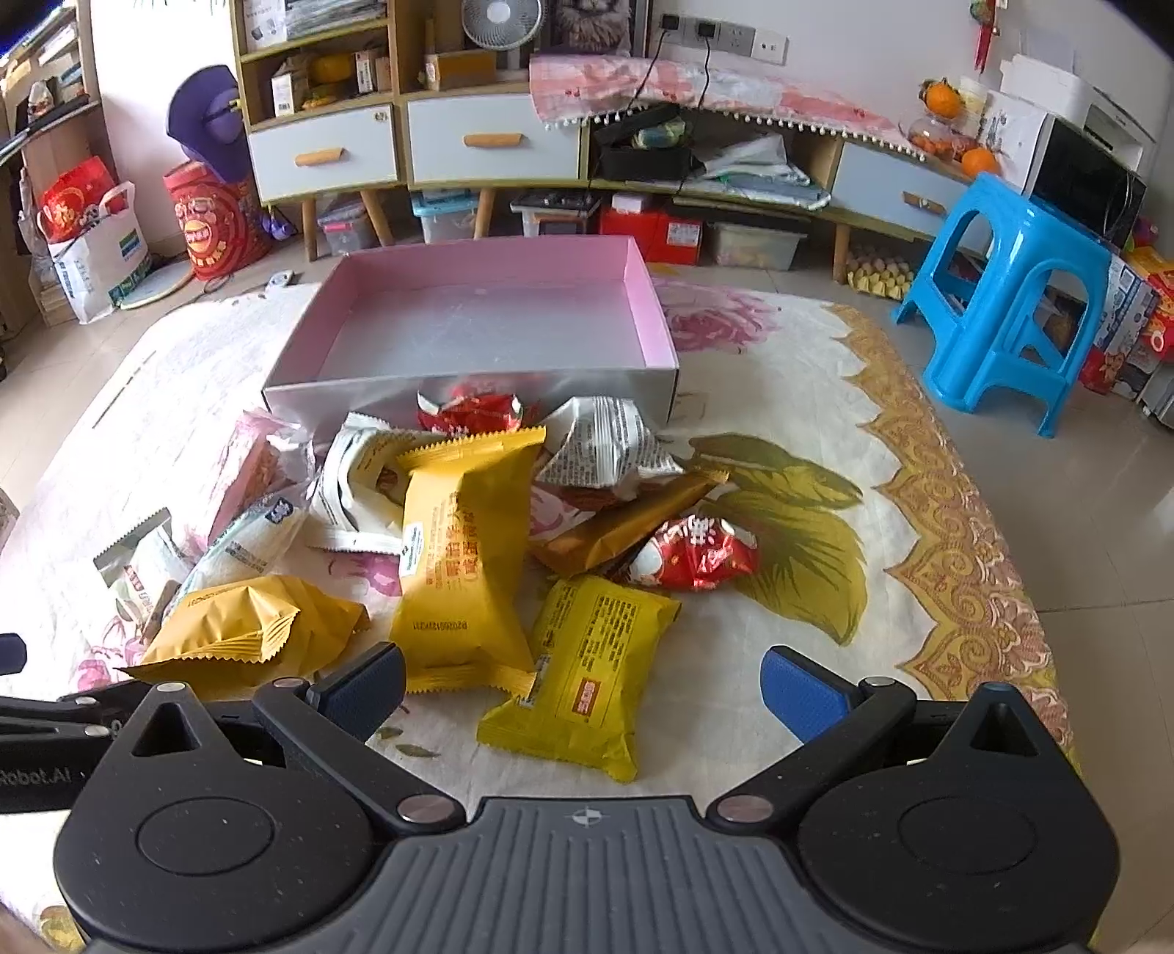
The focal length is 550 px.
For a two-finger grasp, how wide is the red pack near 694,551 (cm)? I'd say 3.5 cm.
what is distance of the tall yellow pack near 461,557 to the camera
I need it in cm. It's 20.8 cm away.
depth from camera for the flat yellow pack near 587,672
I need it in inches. About 8.2 in from the camera.
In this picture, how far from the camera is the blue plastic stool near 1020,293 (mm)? 702 mm from the camera.
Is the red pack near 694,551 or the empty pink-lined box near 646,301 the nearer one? It's the red pack.
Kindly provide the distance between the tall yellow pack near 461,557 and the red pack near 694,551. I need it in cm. Around 10.2 cm, point to point.
